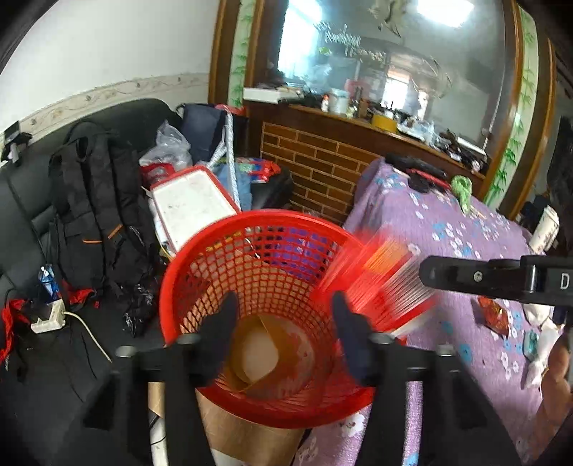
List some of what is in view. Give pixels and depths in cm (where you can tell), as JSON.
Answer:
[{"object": "red mesh basket", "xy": [271, 214]}, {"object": "white red-rimmed box", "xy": [189, 204], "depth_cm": 63.1}, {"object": "red carton", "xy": [376, 283]}, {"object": "gold box", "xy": [258, 354]}, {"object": "table", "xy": [447, 229], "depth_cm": 36.7}, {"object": "black backpack", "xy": [96, 214], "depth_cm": 43.0}]

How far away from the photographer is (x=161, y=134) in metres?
0.71

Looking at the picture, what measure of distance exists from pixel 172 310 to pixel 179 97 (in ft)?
4.63

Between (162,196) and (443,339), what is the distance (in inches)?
30.48

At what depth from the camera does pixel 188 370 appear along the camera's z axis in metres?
0.06

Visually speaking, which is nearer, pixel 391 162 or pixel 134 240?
pixel 134 240

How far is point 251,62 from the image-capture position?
82.0 centimetres

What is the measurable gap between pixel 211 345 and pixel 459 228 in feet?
1.75

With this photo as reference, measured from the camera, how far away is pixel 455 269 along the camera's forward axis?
9.0 cm

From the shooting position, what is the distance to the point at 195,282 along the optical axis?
0.614 ft

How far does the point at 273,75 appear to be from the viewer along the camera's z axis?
0.96 m

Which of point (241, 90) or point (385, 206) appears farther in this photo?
point (241, 90)

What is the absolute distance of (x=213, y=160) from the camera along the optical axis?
2.501 ft

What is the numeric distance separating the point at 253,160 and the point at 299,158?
0.715 feet

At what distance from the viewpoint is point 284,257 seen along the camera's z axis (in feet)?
0.86

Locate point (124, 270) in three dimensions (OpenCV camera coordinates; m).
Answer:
(-0.450, 0.090, 0.493)

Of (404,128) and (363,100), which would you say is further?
(363,100)

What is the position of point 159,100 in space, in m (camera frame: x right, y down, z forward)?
(-0.613, -0.668, 0.784)
